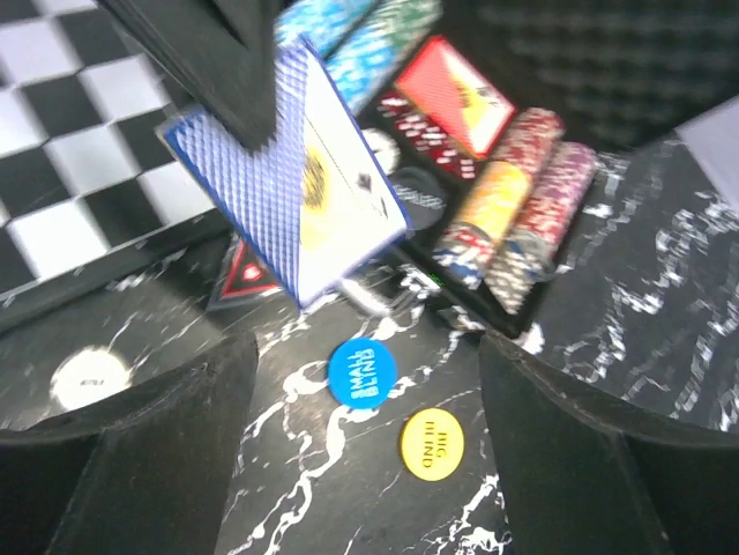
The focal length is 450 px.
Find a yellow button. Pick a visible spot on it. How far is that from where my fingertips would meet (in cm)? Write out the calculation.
Where the fingertips would meet: at (365, 342), depth ≈ 14.9 cm
Yellow button: at (432, 439), depth ≈ 33.0 cm
Ahead = object depth - fingertip depth = 33.0 - 14.9 = 18.1 cm
Right of the fingertips ≈ 4.7 cm
Down from the fingertips ≈ 9.5 cm
Straight-line distance = sqrt(ahead^2 + right^2 + down^2) = sqrt(18.1^2 + 4.7^2 + 9.5^2) = 21.0 cm
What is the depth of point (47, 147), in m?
0.255
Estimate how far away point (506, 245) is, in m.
0.346
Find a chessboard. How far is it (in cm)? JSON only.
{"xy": [98, 201], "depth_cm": 26.0}
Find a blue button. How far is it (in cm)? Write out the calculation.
Pixel: (363, 375)
Opposite edges: (361, 338), (361, 408)
Size in pixels = 408 - 338 = 70 px
True size ≈ 4.9 cm
Distance from the camera = focal length * true size / size in pixels = 450 * 4.9 / 70 = 31.5 cm
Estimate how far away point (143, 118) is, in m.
0.278
